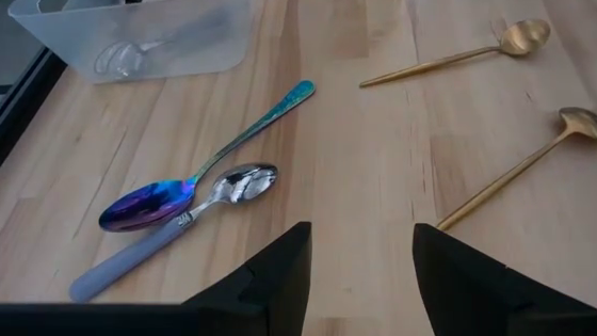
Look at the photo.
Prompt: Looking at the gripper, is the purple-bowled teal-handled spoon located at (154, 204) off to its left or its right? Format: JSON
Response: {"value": "left"}

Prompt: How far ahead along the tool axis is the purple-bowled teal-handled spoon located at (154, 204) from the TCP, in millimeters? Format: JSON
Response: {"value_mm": 133}

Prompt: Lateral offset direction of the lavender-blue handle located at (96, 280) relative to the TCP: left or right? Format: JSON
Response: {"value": "left"}

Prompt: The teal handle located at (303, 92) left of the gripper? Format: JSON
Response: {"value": true}

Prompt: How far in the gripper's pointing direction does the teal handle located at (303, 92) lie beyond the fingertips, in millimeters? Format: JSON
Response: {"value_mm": 231}

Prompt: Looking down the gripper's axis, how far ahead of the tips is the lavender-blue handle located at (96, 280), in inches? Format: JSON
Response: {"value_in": 4.0}

